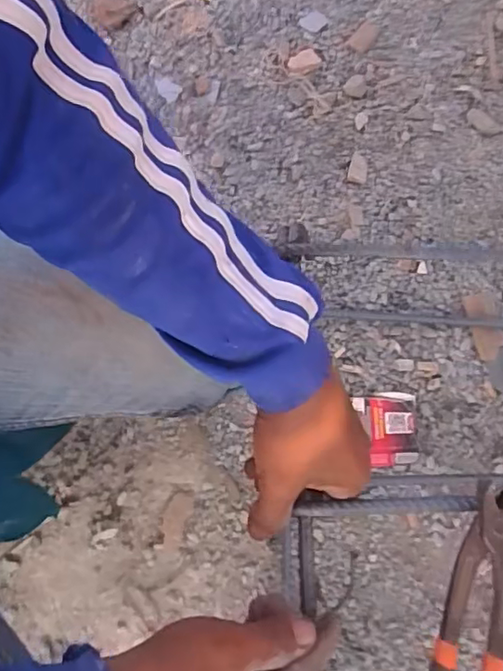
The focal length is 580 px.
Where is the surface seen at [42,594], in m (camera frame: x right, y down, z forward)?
(-0.223, 0.274, 0.664)

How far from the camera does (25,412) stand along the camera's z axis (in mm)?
405

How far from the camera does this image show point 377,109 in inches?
29.76

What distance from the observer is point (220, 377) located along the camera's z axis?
0.355 meters

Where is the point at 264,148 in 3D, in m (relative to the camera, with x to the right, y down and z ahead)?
(0.018, -0.248, 0.750)

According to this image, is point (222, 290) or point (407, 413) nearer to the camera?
point (222, 290)

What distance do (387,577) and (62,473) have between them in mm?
378

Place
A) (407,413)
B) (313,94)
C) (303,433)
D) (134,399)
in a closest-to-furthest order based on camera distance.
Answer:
(303,433), (134,399), (407,413), (313,94)

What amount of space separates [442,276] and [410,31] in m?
0.359

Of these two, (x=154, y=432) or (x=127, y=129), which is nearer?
(x=127, y=129)

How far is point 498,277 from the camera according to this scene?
2.351ft

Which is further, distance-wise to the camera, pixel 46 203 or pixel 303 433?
pixel 303 433

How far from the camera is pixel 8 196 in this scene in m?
0.275

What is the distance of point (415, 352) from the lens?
69.5 cm

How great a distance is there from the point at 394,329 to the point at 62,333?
43.8 centimetres

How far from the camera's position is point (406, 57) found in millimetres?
769

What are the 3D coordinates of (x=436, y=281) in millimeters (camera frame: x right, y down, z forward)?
(228, -68, 707)

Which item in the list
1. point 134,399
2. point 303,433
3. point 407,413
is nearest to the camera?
point 303,433

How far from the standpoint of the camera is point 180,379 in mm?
389

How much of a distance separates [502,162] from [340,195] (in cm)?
22.2

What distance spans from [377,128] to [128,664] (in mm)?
656

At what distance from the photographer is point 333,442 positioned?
363mm

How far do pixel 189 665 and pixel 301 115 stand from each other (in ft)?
2.102
